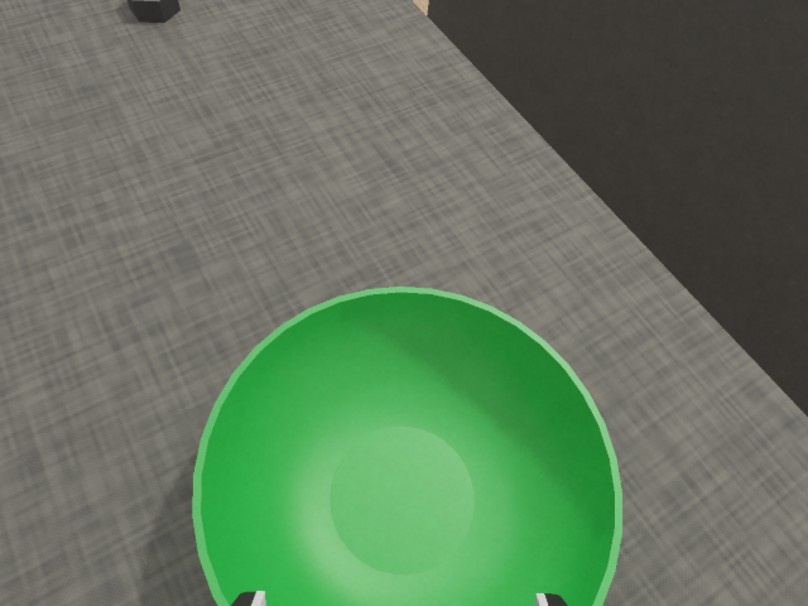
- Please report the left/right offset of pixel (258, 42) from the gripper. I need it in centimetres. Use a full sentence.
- The lateral offset of pixel (258, 42) from the gripper fingertips is 10.7 cm left.
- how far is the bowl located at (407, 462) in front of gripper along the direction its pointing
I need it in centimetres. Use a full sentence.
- The along-axis distance from the fingertips to the bowl located at (407, 462) works out to 14.6 cm.
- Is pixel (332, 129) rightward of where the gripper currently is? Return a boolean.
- False
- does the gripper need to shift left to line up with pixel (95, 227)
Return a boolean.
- True
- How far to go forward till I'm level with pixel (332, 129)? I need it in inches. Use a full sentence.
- Along the gripper's pointing direction, pixel (332, 129) lies ahead of the fingertips by 11.5 in.
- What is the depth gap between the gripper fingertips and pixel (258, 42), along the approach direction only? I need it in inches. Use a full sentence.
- Along the tool axis, pixel (258, 42) sits beyond the tool tip by 13.5 in.
